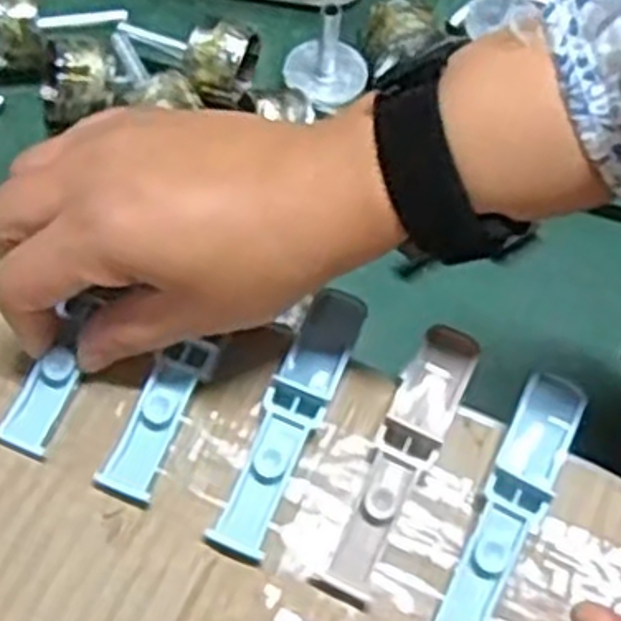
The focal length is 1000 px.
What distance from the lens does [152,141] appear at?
1.026 ft

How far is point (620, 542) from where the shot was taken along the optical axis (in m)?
0.35

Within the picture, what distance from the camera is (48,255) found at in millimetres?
308

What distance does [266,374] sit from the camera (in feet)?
1.19

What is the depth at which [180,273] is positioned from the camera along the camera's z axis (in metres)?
0.30

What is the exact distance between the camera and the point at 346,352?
365 millimetres

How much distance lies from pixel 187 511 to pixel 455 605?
0.303 ft

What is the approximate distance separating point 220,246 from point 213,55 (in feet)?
1.50

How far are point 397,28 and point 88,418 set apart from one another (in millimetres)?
476

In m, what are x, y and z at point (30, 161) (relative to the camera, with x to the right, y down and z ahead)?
(-0.095, -0.051, 0.336)

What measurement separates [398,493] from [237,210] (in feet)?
0.36

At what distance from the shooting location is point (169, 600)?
327mm

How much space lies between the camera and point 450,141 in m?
0.28

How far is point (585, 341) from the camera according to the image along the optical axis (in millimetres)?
686

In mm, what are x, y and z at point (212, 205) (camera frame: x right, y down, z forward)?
(-30, -32, 298)

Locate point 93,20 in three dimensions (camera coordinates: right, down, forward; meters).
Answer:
(-0.166, -0.222, 0.750)
